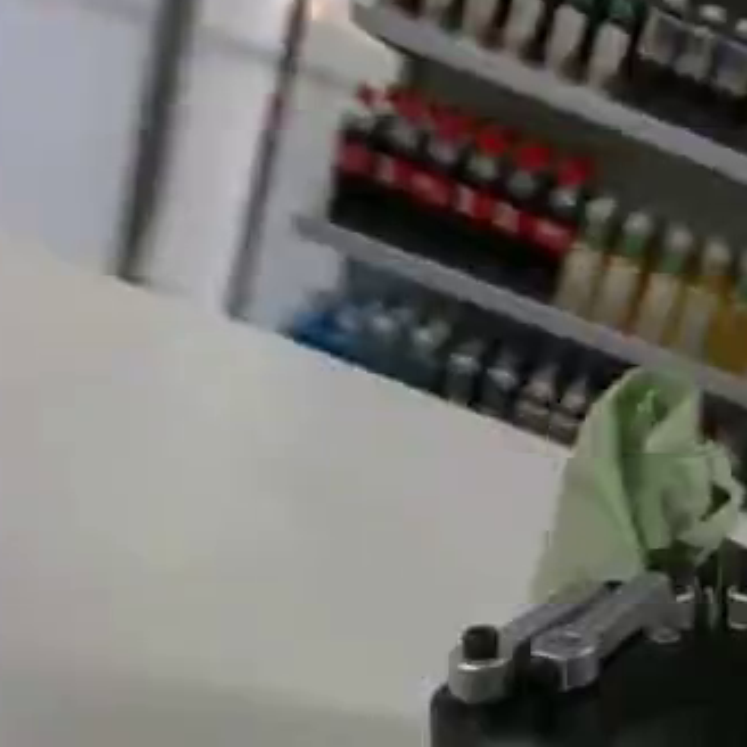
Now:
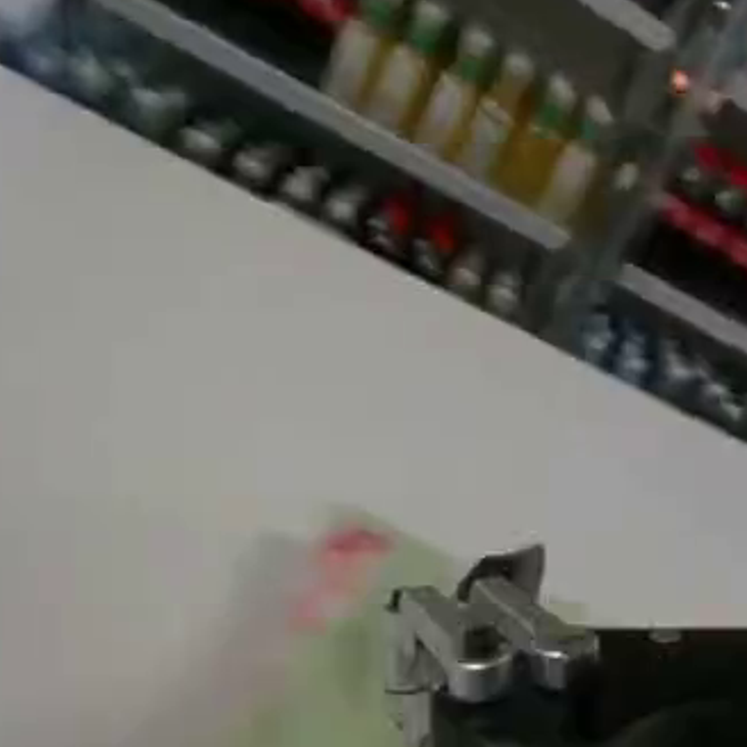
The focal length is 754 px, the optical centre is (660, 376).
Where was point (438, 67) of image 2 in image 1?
[648, 268]
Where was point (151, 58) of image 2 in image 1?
[418, 301]
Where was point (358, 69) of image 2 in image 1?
[583, 282]
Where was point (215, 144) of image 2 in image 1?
[473, 362]
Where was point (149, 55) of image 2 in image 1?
[417, 299]
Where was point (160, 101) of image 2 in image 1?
[429, 334]
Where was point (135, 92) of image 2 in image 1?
[413, 331]
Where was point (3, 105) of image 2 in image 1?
[416, 421]
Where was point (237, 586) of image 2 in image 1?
out of view
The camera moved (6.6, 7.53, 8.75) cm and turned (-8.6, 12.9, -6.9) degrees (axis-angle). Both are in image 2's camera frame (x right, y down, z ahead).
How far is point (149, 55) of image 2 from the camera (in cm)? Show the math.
In image 1: (417, 299)
Lens distortion: small
Corrected for the turn = (417, 299) rotated by (8.6, -12.9, 6.9) degrees = (220, 122)
Shift in x = 220 - 149 = 71 px
Pixels from centre = 220 - 660 = -440 px
Depth = (focal length * move right - pixels from centre * move ahead) / shift = (754 * 6.6 - (-440) * 8.75) / 71 = (4976.4 - (-3850)) / 71 = 8826.4 / 71 = 124.3 cm
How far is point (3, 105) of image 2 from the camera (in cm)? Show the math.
In image 1: (416, 421)
Lens distortion: small
Corrected for the turn = (416, 421) rotated by (8.6, -12.9, 6.9) degrees = (211, 262)
Shift in x = 211 - 3 = 208 px
Pixels from centre = 211 - 660 = -449 px
Depth = (focal length * move right - pixels from centre * move ahead) / shift = (754 * 6.6 - (-449) * 8.75) / 208 = (4976.4 - (-3928.75)) / 208 = 8905.15 / 208 = 42.8 cm
